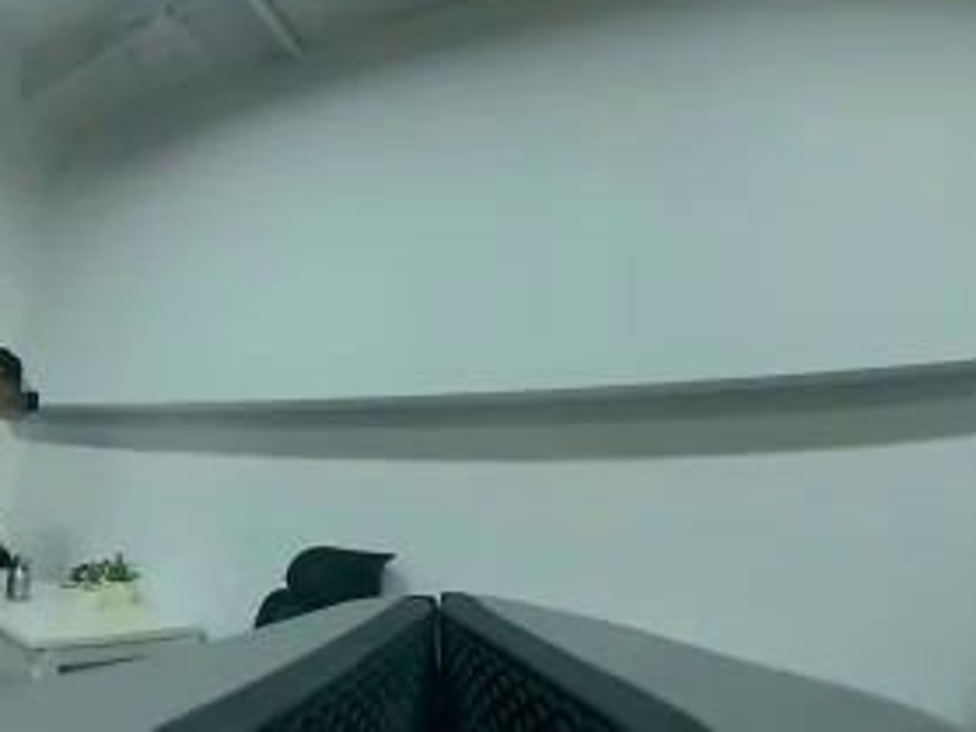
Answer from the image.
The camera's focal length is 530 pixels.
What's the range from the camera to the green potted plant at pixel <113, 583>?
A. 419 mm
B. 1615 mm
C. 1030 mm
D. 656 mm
B

